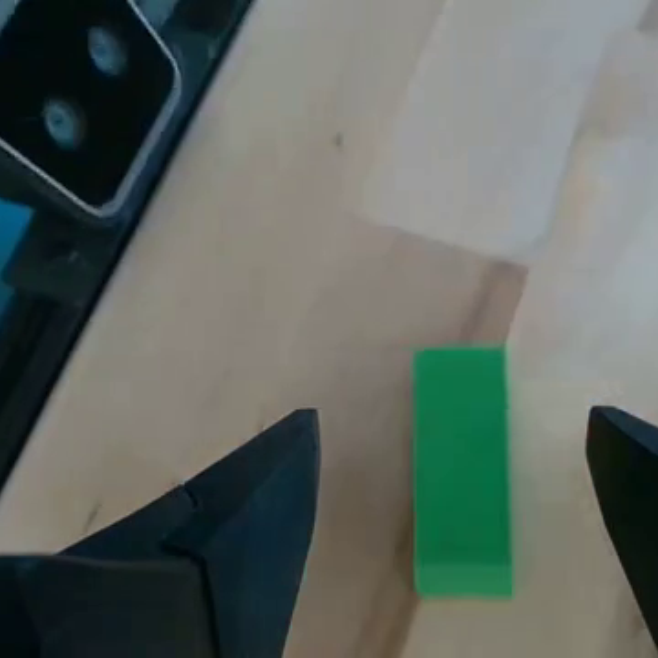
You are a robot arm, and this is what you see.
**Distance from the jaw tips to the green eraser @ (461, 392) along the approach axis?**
0.5 in

